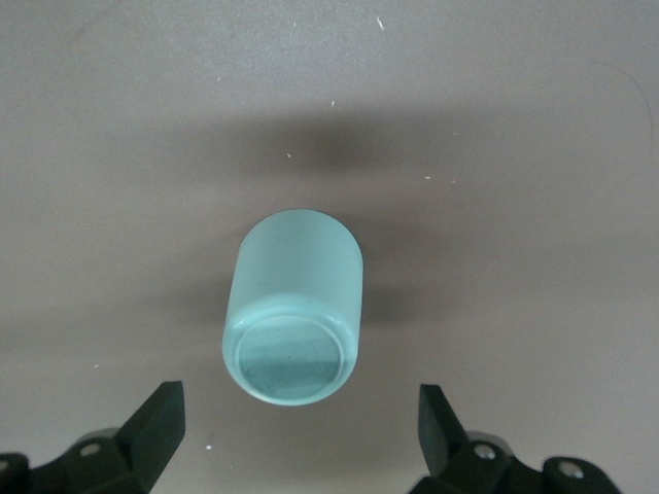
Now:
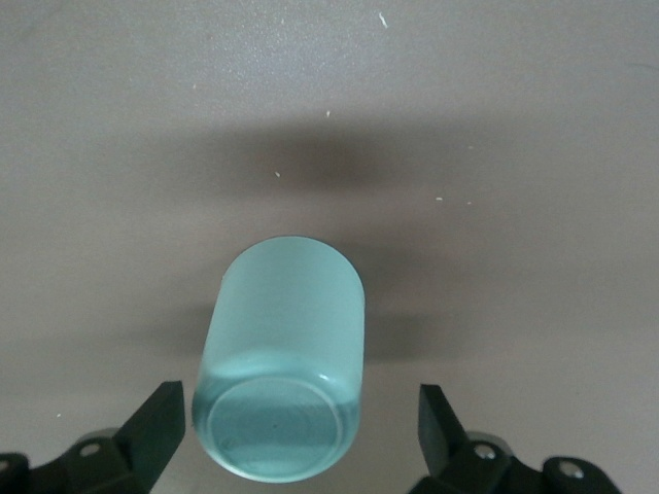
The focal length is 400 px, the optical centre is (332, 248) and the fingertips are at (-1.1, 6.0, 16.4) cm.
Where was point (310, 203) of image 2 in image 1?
[317, 180]
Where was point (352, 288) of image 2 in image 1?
[352, 254]
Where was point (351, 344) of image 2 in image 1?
[351, 296]
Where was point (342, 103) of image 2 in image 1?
[345, 94]
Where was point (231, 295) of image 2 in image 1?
[248, 258]
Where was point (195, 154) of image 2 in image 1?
[218, 138]
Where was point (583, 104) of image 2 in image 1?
[552, 96]
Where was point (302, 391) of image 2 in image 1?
[311, 328]
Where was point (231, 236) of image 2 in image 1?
[248, 209]
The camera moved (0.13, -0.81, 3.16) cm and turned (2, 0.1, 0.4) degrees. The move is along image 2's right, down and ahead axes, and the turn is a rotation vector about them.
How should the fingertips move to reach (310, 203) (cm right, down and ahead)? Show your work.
In image 1: (317, 180)
Lens distortion: small
Without the rotation = (317, 180) rotated by (-2, -0.1, -0.4) degrees = (316, 194)
Shift in y = 194 - 203 = -9 px, too small to triangulate
Estimated depth ≈ 18.7 cm
Right of the camera = (x - centre x) · depth / focal length = (310 - 332) · 18.7 / 400 = -1.0 cm
Down from the camera = (y - centre y) · depth / focal length = (203 - 248) · 18.7 / 400 = -2.1 cm
Offset = (right, down, depth) - fingertips = (-1.0, -2.1, 18.7) - (-1.1, 6.0, 16.4) = (0.1, -8.1, 2.3) cm
Between the fingers? no
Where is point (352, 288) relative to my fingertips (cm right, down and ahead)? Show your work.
In image 1: (352, 254)
Lens distortion: small
Without the rotation = (352, 254) rotated by (-2, -0.1, -0.4) degrees = (351, 268)
Shift in y = 268 - 288 = -20 px
Pixels from centre = 268 - 248 = 20 px
Depth = (focal length · move down - pixels from centre · move ahead) / shift = (400 · (-0.81) - 20 · 3.16) / (-20) = (-324 - 63.2) / (-20) = -387.2 / (-20) = 19.4 cm
Right of the camera = (x - centre x) · depth / focal length = (352 - 332) · 19.4 / 400 = 1.0 cm
Down from the camera = (y - centre y) · depth / focal length = (288 - 248) · 19.4 / 400 = 1.9 cm
Offset = (right, down, depth) - fingertips = (1.0, 1.9, 19.4) - (-1.1, 6.0, 16.4) = (2.1, -4.1, 3.0) cm
Between the fingers? no
